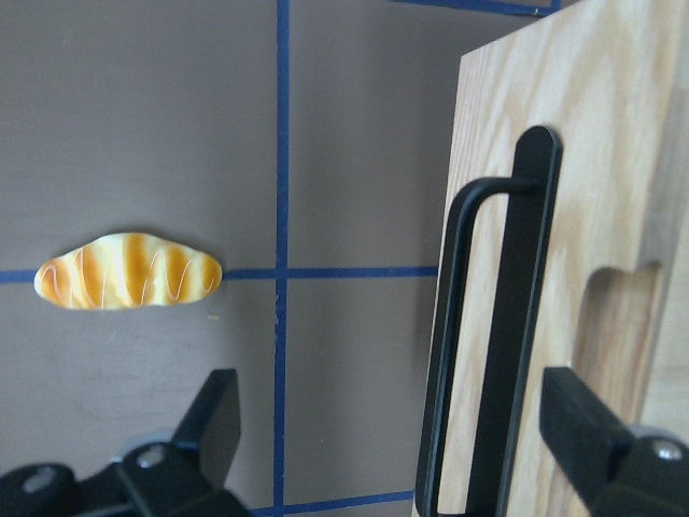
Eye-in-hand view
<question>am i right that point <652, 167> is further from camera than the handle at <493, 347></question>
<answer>No</answer>
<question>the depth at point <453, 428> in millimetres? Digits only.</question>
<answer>271</answer>
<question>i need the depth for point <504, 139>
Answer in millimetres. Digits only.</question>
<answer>242</answer>
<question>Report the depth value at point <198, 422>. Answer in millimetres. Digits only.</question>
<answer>113</answer>
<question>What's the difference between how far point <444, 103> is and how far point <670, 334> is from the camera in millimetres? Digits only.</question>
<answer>277</answer>
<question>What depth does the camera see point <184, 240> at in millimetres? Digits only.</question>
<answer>412</answer>
